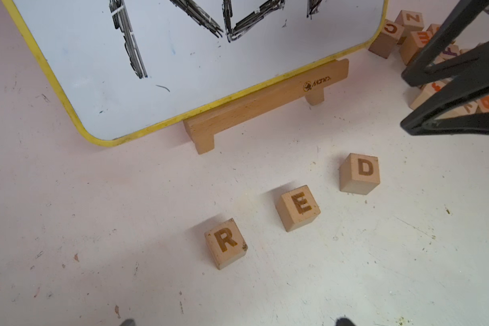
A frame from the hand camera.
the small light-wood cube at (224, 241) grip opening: 3.0 centimetres
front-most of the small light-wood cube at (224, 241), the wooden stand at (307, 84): the small light-wood cube
